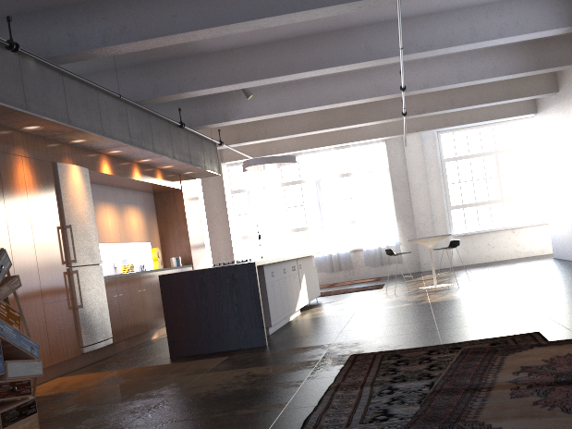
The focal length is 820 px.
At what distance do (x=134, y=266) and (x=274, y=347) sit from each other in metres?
5.88

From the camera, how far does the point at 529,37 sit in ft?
37.2

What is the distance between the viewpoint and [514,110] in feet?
64.1

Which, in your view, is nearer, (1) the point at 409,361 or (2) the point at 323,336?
(1) the point at 409,361

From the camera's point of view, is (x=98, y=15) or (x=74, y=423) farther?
(x=98, y=15)

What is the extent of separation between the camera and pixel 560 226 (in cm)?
1828

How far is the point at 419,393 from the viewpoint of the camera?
501 cm

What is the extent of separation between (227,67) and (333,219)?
37.8 feet

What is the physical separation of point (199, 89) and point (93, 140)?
2.09m

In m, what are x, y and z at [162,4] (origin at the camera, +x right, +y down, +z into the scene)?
(-1.32, -2.22, 8.87)

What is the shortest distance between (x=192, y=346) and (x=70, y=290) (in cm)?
160

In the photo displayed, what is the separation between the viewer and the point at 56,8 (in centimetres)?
905

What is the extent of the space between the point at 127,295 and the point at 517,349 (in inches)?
258

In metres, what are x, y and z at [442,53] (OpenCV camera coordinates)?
(2.18, -2.24, 11.55)

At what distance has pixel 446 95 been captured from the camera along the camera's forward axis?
16964 millimetres

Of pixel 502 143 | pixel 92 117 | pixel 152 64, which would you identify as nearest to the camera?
pixel 92 117

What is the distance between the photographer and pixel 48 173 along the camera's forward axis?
31.2 feet

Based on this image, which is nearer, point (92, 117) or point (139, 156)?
point (92, 117)

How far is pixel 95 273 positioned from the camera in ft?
33.6

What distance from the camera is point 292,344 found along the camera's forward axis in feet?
29.4

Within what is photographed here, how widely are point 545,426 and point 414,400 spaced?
1.17 m

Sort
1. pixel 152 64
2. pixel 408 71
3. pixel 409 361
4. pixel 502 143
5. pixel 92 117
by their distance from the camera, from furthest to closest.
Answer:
pixel 502 143 > pixel 408 71 > pixel 152 64 > pixel 92 117 > pixel 409 361

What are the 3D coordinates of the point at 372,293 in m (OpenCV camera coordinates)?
(1.69, 1.54, 15.85)
